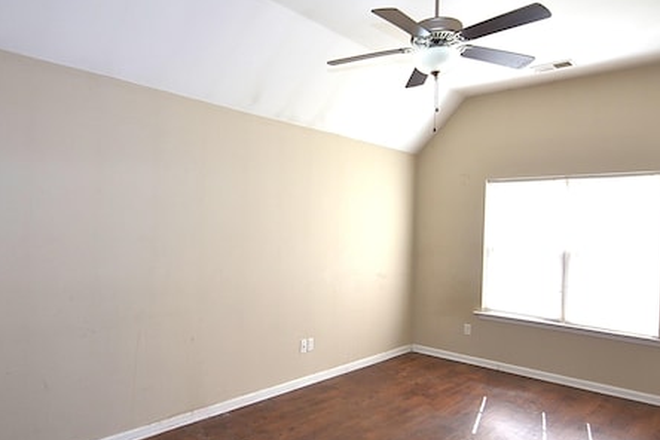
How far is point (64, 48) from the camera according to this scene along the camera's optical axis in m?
2.69

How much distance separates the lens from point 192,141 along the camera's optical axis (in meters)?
3.43

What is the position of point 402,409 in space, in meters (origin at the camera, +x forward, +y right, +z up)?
(3.82, 0.60, -1.61)

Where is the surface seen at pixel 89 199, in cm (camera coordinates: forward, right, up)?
(285, -155, 13)

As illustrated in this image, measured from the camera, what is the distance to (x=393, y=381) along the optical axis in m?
4.56

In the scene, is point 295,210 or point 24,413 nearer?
point 24,413

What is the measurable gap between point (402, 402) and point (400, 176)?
106 inches

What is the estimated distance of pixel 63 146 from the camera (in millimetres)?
2733

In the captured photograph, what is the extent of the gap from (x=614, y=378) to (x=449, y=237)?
2.14m

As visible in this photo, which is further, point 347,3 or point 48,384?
point 347,3

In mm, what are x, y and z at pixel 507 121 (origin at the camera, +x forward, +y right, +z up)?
(5177, 1933, 1073)

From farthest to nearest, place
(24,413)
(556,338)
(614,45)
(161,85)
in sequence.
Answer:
(556,338)
(614,45)
(161,85)
(24,413)

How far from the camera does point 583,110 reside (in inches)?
185

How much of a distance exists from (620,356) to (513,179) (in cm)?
200

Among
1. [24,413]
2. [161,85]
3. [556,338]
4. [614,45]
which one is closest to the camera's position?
[24,413]

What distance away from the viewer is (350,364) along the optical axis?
487 cm

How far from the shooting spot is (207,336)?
138 inches

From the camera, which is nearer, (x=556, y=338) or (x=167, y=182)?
(x=167, y=182)

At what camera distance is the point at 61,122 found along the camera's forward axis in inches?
108

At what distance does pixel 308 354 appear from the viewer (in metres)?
4.39

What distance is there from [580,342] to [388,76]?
320 centimetres

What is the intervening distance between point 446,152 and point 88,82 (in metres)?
4.04

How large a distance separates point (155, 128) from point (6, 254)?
1259 millimetres
